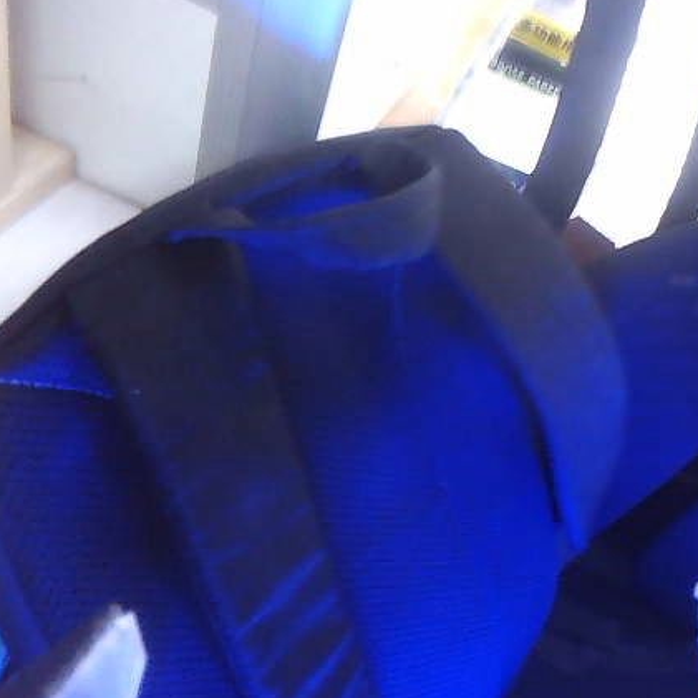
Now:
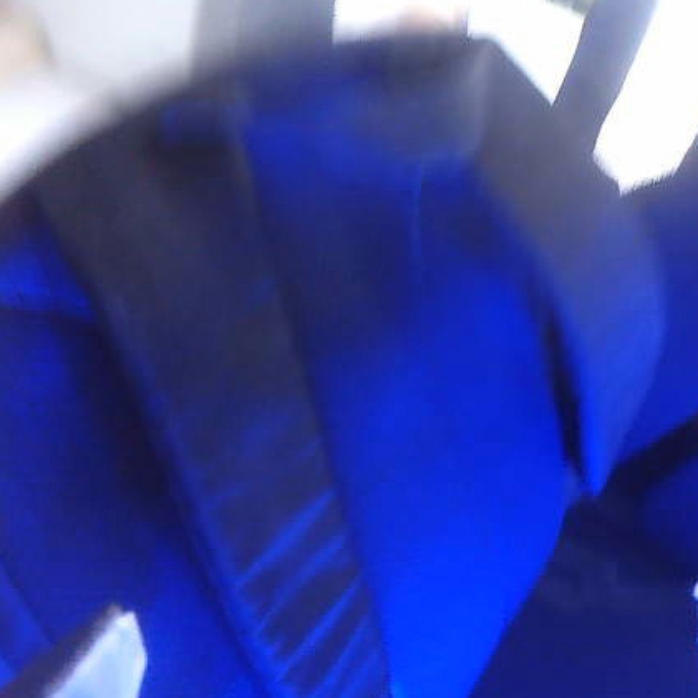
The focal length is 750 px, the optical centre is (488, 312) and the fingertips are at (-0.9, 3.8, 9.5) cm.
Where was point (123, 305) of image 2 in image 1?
[138, 389]
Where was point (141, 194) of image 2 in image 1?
[153, 292]
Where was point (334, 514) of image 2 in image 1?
[328, 569]
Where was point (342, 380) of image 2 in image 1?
[334, 448]
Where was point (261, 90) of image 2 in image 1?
[252, 200]
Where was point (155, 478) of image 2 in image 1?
[165, 540]
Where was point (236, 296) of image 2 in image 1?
[235, 376]
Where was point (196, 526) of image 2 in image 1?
[201, 582]
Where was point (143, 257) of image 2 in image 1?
[154, 346]
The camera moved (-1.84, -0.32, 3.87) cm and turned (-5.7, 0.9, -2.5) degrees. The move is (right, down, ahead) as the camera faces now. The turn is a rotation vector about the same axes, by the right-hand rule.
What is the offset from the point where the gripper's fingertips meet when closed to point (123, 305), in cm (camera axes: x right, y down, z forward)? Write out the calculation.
Same point in image 1: (138, 389)
Lens distortion: small
Corrected for the turn = (138, 389) rotated by (5.7, -0.9, 2.5) degrees = (124, 299)
Shift in y = 299 - 305 = -6 px, too small to triangulate
Depth by eye ≈ 20.9 cm
Right of the camera = (x - centre x) × depth / focal length = (123 - 488) × 20.9 / 750 = -10.2 cm
Down from the camera = (y - centre y) × depth / focal length = (305 - 312) × 20.9 / 750 = -0.2 cm
Offset = (right, down, depth) - fingertips = (-10.2, -0.2, 20.9) - (-0.9, 3.8, 9.5) = (-9.3, -4.0, 11.4) cm
Would the fingertips close on that exact spot? no
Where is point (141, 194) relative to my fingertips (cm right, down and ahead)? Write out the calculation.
Same point in image 1: (153, 292)
Lens distortion: small
Corrected for the turn = (153, 292) rotated by (5.7, -0.9, 2.5) degrees = (139, 201)
Shift in y = 201 - 194 = 7 px, too small to triangulate
Depth by eye ≈ 21.6 cm
Right of the camera = (x - centre x) × depth / focal length = (141 - 488) × 21.6 / 750 = -10.0 cm
Down from the camera = (y - centre y) × depth / focal length = (194 - 312) × 21.6 / 750 = -3.4 cm
Offset = (right, down, depth) - fingertips = (-10.0, -3.4, 21.6) - (-0.9, 3.8, 9.5) = (-9.1, -7.2, 12.1) cm
Would the fingertips close on that exact spot? no
